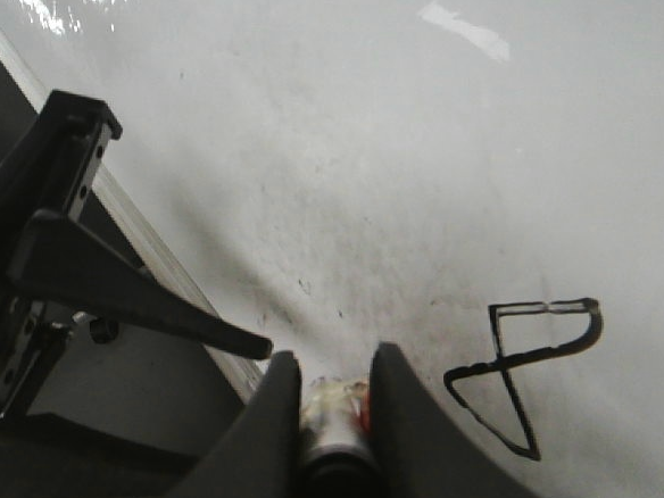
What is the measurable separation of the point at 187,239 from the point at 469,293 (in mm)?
175

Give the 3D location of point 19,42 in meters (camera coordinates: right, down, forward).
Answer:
(-0.246, -0.162, 0.437)

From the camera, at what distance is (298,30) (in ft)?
0.757

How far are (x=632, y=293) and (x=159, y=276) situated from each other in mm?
251

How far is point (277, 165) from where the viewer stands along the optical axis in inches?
9.79

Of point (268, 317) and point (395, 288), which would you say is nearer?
point (395, 288)

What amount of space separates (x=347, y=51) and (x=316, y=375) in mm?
138

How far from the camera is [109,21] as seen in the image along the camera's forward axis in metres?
0.339

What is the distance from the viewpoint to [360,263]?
0.734 ft

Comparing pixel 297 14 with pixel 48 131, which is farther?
pixel 297 14

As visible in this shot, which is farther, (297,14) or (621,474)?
(297,14)

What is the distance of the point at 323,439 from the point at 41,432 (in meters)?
0.098

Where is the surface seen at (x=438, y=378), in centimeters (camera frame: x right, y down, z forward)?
(3.9, 4.7, 20.7)

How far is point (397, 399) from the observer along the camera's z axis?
0.088 m

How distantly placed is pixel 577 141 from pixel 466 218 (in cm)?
4.3

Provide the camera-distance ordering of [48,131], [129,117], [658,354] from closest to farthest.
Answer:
[658,354]
[48,131]
[129,117]

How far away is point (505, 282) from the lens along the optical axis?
0.183 metres

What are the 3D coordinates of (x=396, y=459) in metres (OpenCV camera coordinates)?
(0.009, 0.028, 0.075)

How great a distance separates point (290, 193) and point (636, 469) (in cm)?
16.0

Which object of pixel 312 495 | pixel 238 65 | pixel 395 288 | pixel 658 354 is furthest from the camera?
pixel 238 65

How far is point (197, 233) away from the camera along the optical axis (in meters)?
0.302

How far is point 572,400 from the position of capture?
0.174 metres

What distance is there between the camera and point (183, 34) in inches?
11.30
